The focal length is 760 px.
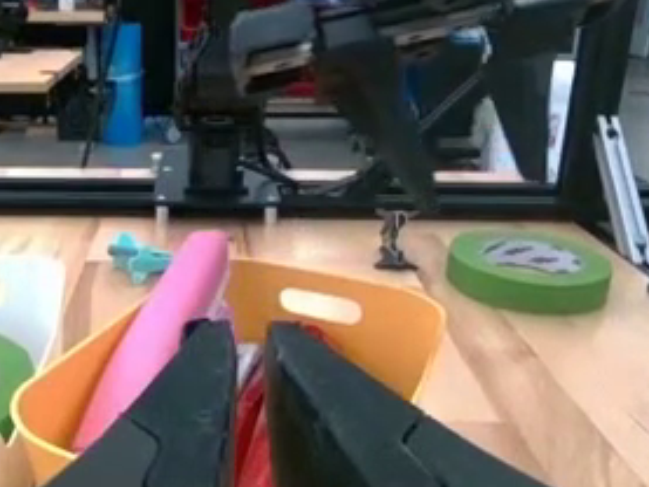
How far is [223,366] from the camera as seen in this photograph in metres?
0.088

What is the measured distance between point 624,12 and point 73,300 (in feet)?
1.890

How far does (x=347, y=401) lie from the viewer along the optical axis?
80mm

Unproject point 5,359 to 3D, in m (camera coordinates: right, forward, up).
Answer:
(-0.161, 0.365, -0.059)

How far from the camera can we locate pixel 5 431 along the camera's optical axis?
0.317 metres

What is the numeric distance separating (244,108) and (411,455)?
2.203 ft

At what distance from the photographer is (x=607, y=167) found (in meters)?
0.773

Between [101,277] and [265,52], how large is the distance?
338mm

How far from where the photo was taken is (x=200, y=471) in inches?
2.50

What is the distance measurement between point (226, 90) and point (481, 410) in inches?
14.81

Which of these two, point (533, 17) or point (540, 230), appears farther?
point (540, 230)

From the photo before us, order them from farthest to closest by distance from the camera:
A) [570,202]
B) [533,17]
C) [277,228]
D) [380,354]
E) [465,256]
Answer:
[570,202] → [277,228] → [465,256] → [380,354] → [533,17]

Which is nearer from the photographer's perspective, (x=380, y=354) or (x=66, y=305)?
(x=380, y=354)

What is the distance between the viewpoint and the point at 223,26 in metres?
0.676

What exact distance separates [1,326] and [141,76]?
3.985 m

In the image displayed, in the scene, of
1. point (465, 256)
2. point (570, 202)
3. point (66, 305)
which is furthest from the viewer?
point (570, 202)

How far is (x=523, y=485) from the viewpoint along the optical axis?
0.215 ft

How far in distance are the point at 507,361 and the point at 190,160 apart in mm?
371

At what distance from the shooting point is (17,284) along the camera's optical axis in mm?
416

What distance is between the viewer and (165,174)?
31.05 inches

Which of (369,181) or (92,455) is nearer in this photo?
(92,455)

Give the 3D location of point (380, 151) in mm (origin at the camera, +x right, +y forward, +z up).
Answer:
(23, 346, 41)

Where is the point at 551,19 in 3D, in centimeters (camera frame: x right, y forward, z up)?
(9.5, 34.5, 9.6)
